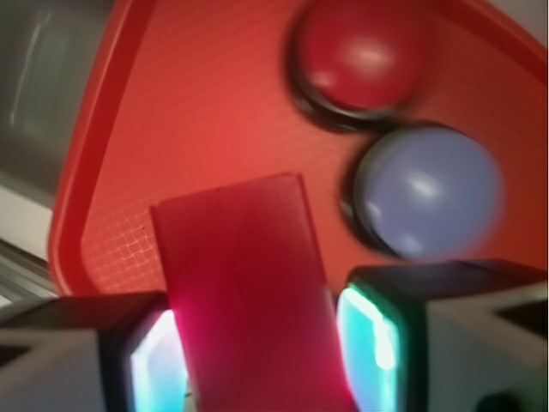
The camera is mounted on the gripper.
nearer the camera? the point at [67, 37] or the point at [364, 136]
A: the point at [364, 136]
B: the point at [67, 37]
A
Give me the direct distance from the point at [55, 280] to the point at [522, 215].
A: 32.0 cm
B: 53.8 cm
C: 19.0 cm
A
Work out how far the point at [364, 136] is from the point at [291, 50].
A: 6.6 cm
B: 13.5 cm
A
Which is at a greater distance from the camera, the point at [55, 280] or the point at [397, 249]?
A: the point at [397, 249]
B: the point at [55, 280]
B
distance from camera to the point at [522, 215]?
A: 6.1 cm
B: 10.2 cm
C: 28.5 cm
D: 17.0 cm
D
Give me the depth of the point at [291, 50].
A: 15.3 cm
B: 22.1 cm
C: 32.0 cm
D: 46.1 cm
A
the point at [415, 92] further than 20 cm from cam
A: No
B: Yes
A
